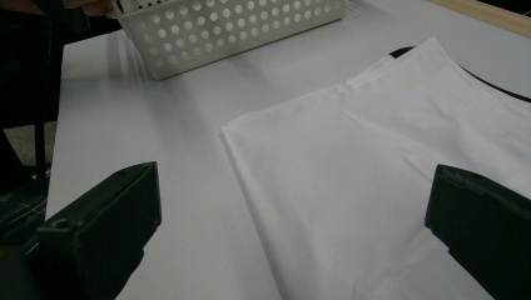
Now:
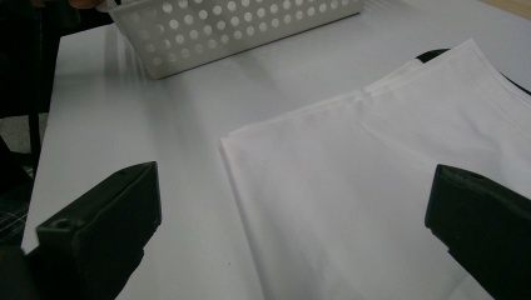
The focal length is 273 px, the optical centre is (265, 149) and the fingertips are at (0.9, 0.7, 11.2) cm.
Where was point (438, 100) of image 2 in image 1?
[409, 89]
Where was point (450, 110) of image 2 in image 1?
[418, 97]
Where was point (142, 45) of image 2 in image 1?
[146, 49]
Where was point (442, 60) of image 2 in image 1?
[411, 55]
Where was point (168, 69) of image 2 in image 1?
[169, 70]
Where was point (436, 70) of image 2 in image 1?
[406, 64]
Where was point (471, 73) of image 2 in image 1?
[434, 65]
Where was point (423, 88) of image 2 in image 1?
[396, 79]
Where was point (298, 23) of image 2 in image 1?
[286, 28]
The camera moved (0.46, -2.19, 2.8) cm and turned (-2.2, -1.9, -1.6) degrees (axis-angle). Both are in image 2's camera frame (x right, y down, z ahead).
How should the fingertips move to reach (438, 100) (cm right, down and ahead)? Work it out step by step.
In image 1: (409, 89)
Lens distortion: small
Without the rotation = (409, 89) rotated by (2.2, 1.9, 1.6) degrees = (424, 81)
Shift in y = 81 − 100 = -19 px
Pixels from centre = 81 − 149 = -68 px
Depth = (focal length × move down − pixels from centre × move ahead) / shift = (273 × (-2.19) − (-68) × 2.8) / (-19) = (-597.87 − (-190.4)) / (-19) = -407.47 / (-19) = 21.4 cm
Right of the camera ≈ 13.7 cm
Down from the camera ≈ -3.9 cm
From the fingertips = (right, down, depth) − fingertips = (13.7, -3.9, 21.4) − (0.9, 0.7, 11.2) = (12.8, -4.6, 10.2) cm
Would the fingertips close on that exact spot? no
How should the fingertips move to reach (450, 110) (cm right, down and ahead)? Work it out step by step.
In image 1: (418, 97)
Lens distortion: small
Without the rotation = (418, 97) rotated by (2.2, 1.9, 1.6) degrees = (433, 89)
Shift in y = 89 − 110 = -21 px
Pixels from centre = 89 − 149 = -60 px
Depth = (focal length × move down − pixels from centre × move ahead) / shift = (273 × (-2.19) − (-60) × 2.8) / (-21) = (-597.87 − (-168)) / (-21) = -429.87 / (-21) = 20.5 cm
Right of the camera = (x − centre x) × depth / focal length = (450 − 265) × 20.5 / 273 = 13.9 cm
Down from the camera = (y − centre y) × depth / focal length = (110 − 149) × 20.5 / 273 = -2.9 cm
From the fingertips = (right, down, depth) − fingertips = (13.9, -2.9, 20.5) − (0.9, 0.7, 11.2) = (13.0, -3.6, 9.3) cm
Would the fingertips close on that exact spot? no
